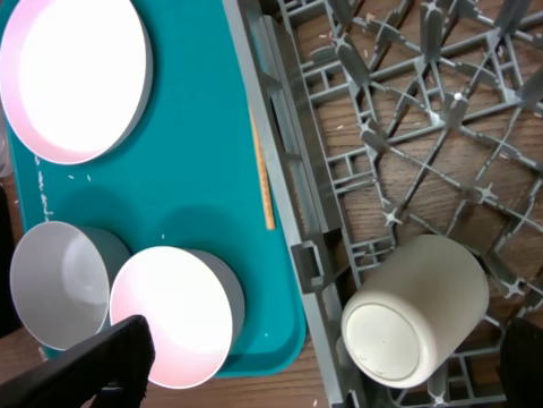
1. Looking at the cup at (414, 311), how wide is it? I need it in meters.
The span of the cup at (414, 311) from edge to edge is 0.057 m.
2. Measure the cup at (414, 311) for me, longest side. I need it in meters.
Tip to tip, the cup at (414, 311) measures about 0.096 m.
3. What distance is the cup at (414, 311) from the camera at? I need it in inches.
Relative to the camera, the cup at (414, 311) sits at a depth of 7.2 in.
